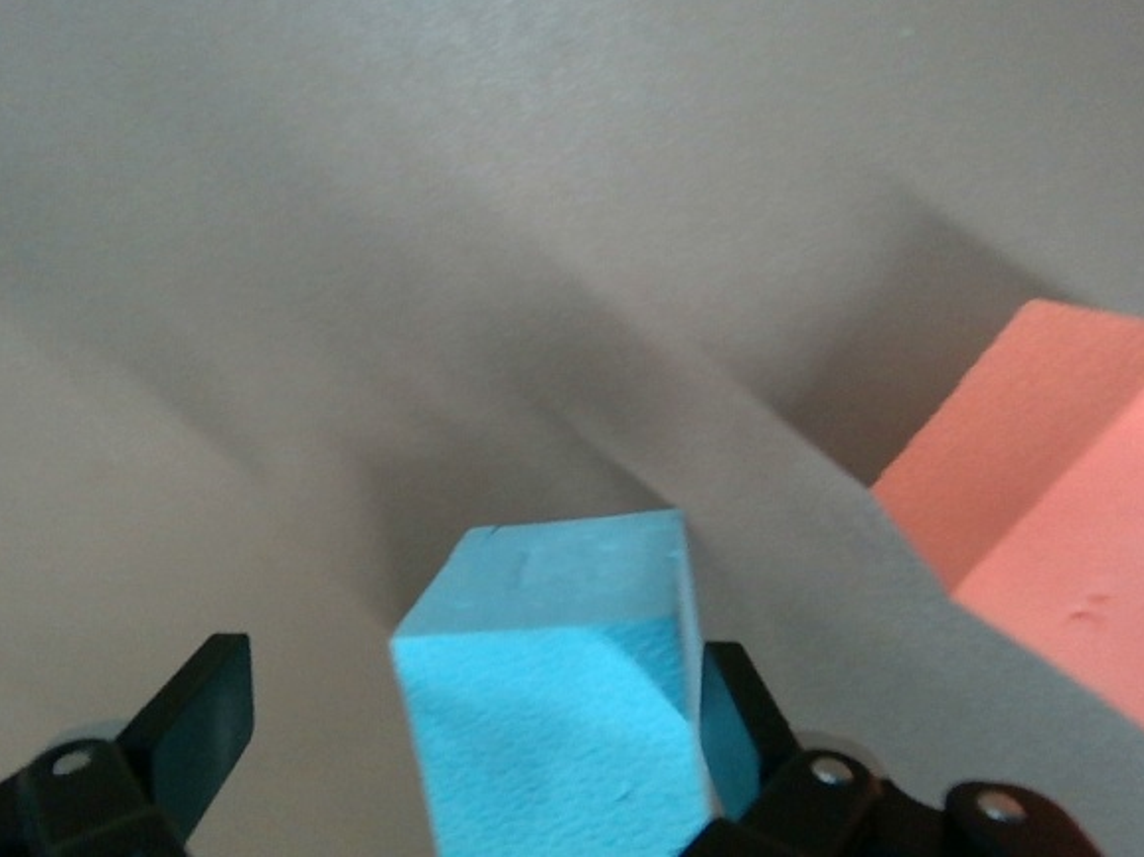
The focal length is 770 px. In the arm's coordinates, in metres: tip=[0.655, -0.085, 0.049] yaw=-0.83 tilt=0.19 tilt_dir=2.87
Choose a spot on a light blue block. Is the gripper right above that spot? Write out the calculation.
Light blue block: pixel (548, 650)
Spot straight below the gripper: (477, 680)
Error right in the image: about 0.018 m
Error up in the image: about 0.014 m
Image right, in the arm's axes = (cos(yaw), sin(yaw)) = (cos(-0.83), sin(-0.83)) = (0.675, -0.738)
Image up, in the arm's axes = (-sin(yaw), cos(yaw)) = (0.738, 0.675)
Move = error right * image right + error up * image up = 0.018 * (0.675, -0.738) + 0.014 * (0.738, 0.675) = (0.022, -0.004) m
New position = tip + move = (0.655, -0.085) + (0.022, -0.004) = (0.677, -0.089) m
Distance to move = sqrt(0.022^2 + (-0.004)^2) = 0.022 m
Lined up (within 0.02 m)? 0.022 >= 0.02, so no
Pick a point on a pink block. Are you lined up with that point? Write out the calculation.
Pink block: pixel (1018, 492)
Spot straight below the gripper: (477, 680)
Error right in the image: about 0.103 m
Error up in the image: about 0.046 m
Image right, in the arm's axes = (cos(yaw), sin(yaw)) = (cos(-0.83), sin(-0.83)) = (0.675, -0.738)
Image up, in the arm's axes = (-sin(yaw), cos(yaw)) = (0.738, 0.675)
Move = error right * image right + error up * image up = 0.103 * (0.675, -0.738) + 0.046 * (0.738, 0.675) = (0.103, -0.045) m
New position = tip + move = (0.655, -0.085) + (0.103, -0.045) = (0.758, -0.130) m
Distance to move = sqrt(0.103^2 + (-0.045)^2) = 0.112 m
Lined up (within 0.02 m)? 0.112 >= 0.02, so no
